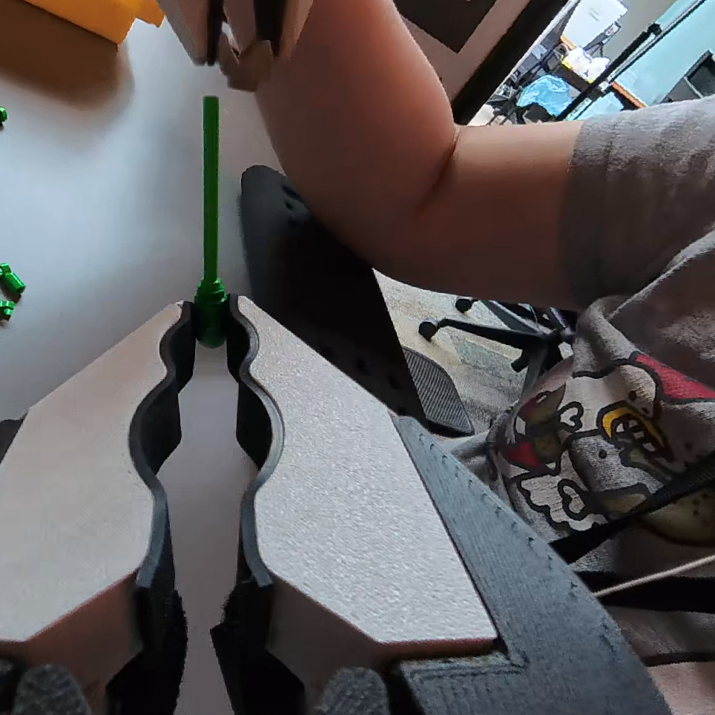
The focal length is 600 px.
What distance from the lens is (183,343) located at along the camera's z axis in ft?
0.394

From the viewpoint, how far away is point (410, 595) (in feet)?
0.236

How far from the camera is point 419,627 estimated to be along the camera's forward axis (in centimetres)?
6.9

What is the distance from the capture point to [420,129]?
1.174ft

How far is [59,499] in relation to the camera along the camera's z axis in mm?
74

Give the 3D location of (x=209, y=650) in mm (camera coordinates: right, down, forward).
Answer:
(-50, 98, 192)

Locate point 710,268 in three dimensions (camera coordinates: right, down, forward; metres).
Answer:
(0.147, -0.038, 0.307)

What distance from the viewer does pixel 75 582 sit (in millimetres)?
64

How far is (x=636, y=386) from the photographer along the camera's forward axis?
30.4cm

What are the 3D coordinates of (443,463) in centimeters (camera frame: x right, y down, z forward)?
(1.1, 1.6, 9.2)

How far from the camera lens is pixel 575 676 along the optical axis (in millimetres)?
68

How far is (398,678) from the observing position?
0.210ft
